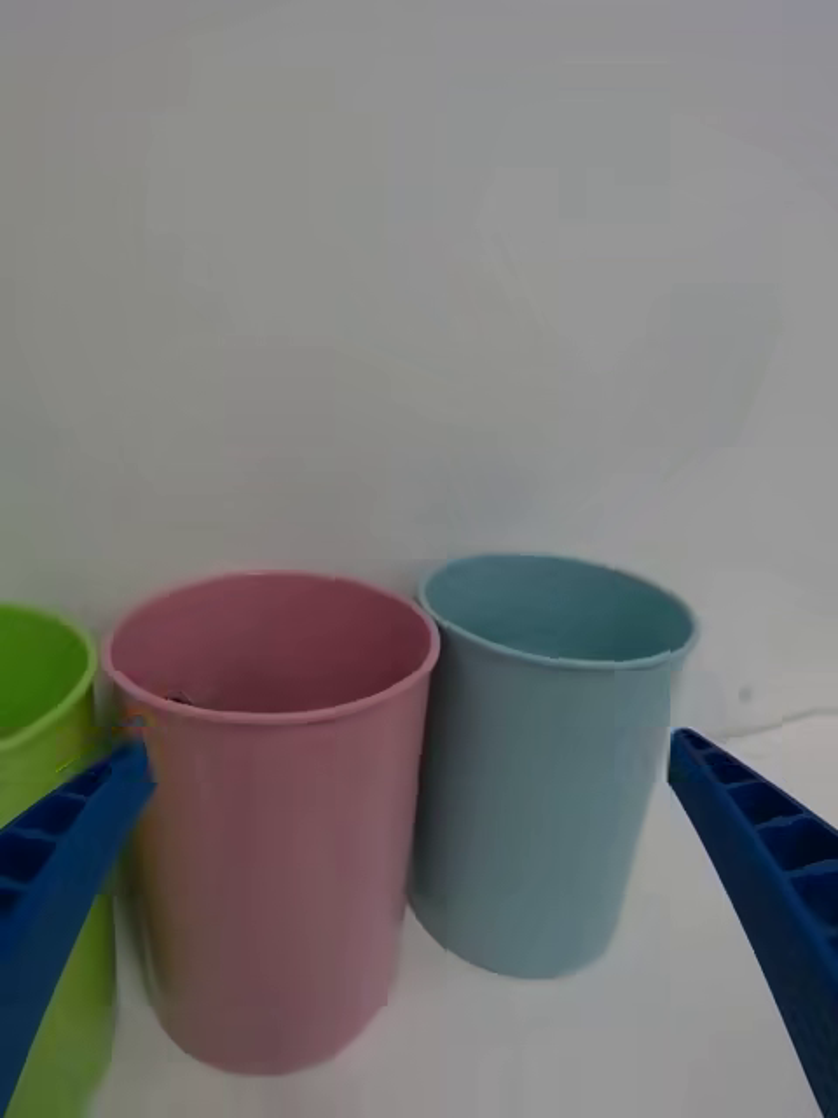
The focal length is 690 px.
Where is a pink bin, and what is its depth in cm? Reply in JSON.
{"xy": [269, 841], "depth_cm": 29.7}
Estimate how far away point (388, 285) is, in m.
0.402
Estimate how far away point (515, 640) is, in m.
0.487
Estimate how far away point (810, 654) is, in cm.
67.0
